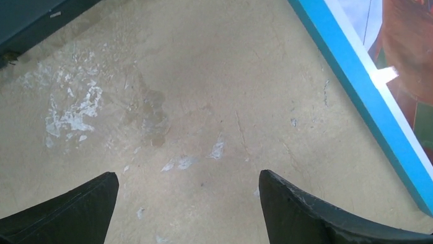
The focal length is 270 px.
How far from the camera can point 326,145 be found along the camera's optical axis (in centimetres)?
30.0

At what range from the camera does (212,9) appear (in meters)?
0.261

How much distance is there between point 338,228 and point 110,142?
236mm

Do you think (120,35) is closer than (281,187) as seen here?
No

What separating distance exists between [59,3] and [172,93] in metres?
0.120

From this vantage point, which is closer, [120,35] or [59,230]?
[59,230]

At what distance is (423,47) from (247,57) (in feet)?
0.636

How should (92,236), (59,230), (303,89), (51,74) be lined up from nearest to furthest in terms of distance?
(59,230), (92,236), (51,74), (303,89)

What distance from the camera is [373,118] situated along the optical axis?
290 mm

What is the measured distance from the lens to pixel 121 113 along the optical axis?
10.26 inches

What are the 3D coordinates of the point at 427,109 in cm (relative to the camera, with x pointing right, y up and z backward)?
(23.6, 1.3, -30.8)

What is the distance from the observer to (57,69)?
0.805 ft

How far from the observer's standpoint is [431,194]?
31.3 centimetres

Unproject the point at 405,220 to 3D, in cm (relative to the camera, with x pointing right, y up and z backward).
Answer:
(23.1, -12.1, -33.2)

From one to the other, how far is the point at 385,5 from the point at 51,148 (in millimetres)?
368

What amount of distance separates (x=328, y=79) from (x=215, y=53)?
125 mm

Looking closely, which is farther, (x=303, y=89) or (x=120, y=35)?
(x=303, y=89)

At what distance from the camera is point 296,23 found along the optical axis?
0.276m

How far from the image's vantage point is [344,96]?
29.5 centimetres

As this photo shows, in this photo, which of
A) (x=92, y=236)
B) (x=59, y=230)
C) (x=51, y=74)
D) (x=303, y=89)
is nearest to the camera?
(x=59, y=230)

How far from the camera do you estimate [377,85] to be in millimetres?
297

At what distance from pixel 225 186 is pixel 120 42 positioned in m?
0.182

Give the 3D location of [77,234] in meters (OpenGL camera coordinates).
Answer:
(-0.052, -0.042, -0.094)
